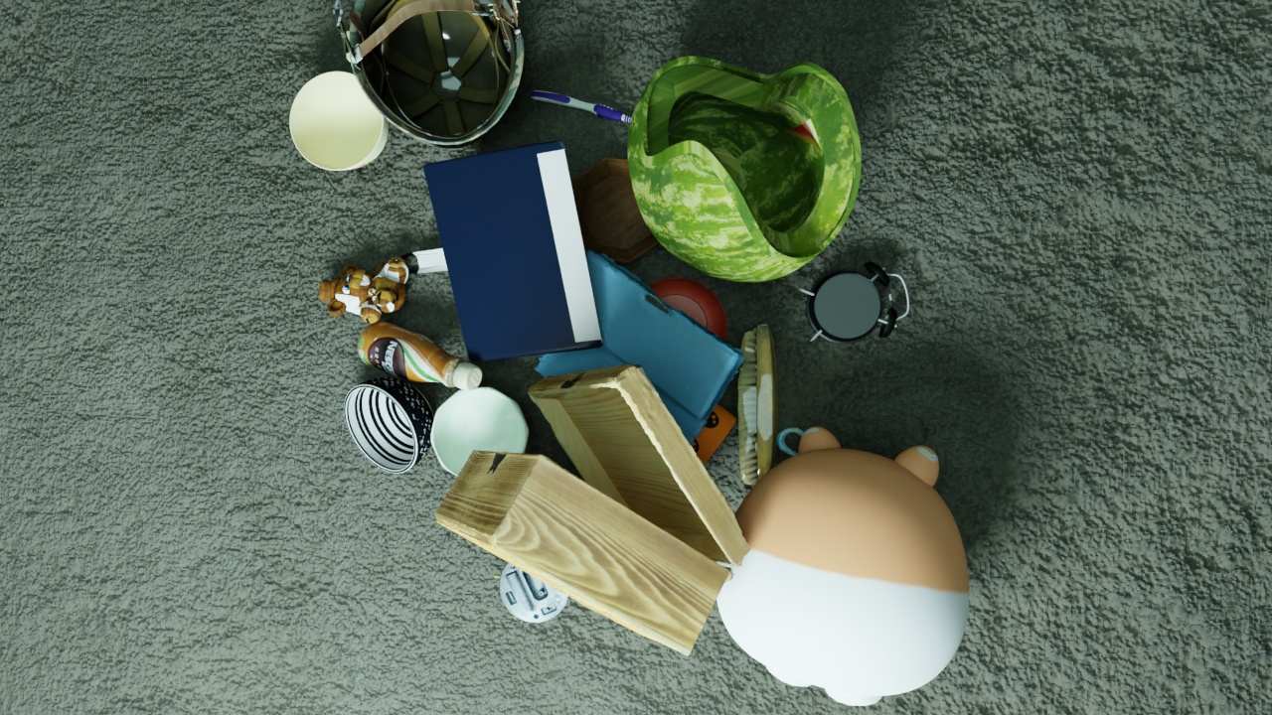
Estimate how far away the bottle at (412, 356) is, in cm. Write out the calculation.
Opposite edges: (359, 337), (481, 382)
True span parallel to the image plane ≈ 15.8 cm
Apparent span = √((481 − 359)² + (382 − 337)²) = 130 px
Focal length ≈ 910 px
Distance = focal length × true span / apparent span = 910 × 15.8 / 130 = 110.6 cm
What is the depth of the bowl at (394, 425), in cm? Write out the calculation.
Opposite edges: (388, 377), (389, 473)
True span parallel to the image plane ≈ 11.9 cm
Apparent span = √((389 − 388)² + (473 − 377)²) = 96 px
Distance = focal length × true span / apparent span = 910 × 11.9 / 96 = 112.8 cm
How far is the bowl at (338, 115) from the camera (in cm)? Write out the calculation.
Opposite edges: (338, 71), (338, 171)
True span parallel to the image plane ≈ 12.5 cm
Apparent span = 171 − 71 = 100 px
Distance = focal length × true span / apparent span = 910 × 12.5 / 100 = 113.8 cm
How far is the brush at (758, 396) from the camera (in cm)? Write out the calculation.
Opposite edges: (755, 327), (755, 483)
True span parallel to the image plane ≈ 18.6 cm
Apparent span = 483 − 327 = 156 px
Distance = focal length × true span / apparent span = 910 × 18.6 / 156 = 108.5 cm
